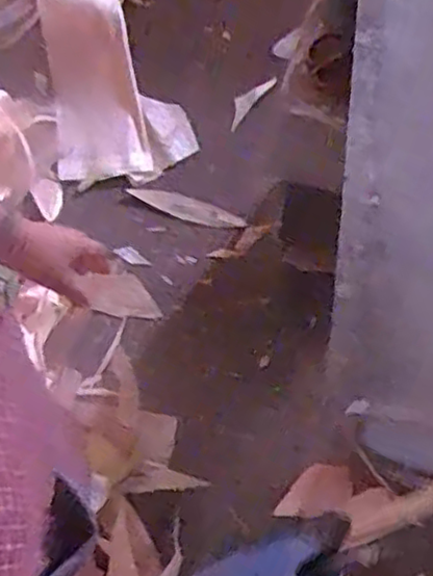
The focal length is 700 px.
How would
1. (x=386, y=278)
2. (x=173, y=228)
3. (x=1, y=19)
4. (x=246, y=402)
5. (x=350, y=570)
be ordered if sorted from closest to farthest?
(x=386, y=278) < (x=350, y=570) < (x=246, y=402) < (x=173, y=228) < (x=1, y=19)

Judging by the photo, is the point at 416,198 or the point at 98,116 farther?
the point at 98,116

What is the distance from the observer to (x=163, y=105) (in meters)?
1.751

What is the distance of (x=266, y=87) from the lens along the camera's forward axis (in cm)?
172.8

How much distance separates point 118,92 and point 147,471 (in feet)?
3.033

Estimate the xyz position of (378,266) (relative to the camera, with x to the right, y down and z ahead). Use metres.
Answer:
(0.165, -0.022, 0.715)

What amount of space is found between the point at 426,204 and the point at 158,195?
1004 millimetres

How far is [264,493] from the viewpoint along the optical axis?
1.384m

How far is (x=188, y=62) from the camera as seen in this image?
6.155ft

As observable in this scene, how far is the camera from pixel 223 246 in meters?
1.595

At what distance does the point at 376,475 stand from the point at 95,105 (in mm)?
1090

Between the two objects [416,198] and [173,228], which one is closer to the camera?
[416,198]

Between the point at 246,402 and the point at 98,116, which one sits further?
the point at 98,116

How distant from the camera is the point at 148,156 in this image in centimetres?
170.6

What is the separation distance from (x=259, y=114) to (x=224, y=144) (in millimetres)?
108

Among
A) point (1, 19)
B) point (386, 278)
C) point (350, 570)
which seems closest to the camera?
point (386, 278)

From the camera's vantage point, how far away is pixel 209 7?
191.6 cm

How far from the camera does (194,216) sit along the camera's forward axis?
163.2cm

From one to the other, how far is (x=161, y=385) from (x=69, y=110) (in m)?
0.721

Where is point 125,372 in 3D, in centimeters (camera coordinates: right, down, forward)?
(-19.5, 18.2, 150.5)

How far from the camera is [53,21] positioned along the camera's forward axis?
1.866 metres

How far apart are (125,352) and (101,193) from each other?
38.9 cm

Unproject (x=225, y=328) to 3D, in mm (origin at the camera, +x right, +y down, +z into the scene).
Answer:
(19, 88, 1530)
